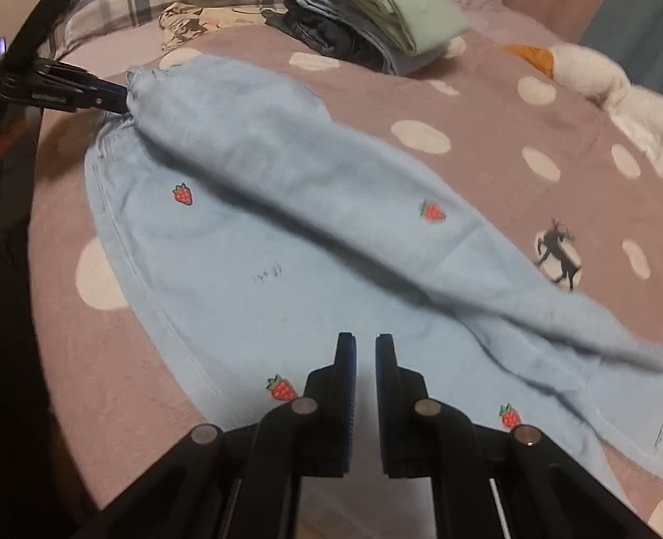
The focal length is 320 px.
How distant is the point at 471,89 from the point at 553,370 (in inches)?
18.15

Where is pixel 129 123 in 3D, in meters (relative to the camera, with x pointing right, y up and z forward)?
(-0.199, 0.136, 0.242)

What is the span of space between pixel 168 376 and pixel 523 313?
0.224m

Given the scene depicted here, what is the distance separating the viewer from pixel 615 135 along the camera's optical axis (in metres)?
0.354

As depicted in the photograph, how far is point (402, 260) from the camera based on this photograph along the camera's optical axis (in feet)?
0.578

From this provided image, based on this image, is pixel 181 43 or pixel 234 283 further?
pixel 181 43

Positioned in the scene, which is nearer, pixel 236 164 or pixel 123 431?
pixel 123 431

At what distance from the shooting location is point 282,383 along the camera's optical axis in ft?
0.554

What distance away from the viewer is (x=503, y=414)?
17.2 cm

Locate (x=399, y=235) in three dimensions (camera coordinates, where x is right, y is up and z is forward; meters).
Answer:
(0.038, 0.019, 0.176)

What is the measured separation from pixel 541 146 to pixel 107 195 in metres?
0.539

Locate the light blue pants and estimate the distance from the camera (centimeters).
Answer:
(283, 235), 21.7 centimeters

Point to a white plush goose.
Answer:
[657,114]

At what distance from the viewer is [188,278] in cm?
18.9

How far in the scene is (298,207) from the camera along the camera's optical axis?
190mm

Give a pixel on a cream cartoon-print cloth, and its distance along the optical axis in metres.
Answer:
(194, 21), 0.401 metres

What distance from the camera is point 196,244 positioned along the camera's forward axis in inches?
7.93

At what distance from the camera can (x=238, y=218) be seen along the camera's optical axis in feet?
0.713

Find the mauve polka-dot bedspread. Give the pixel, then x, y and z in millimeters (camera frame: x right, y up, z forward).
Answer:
[473, 92], at (224, 289, 432)

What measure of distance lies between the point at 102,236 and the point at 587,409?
1.258ft
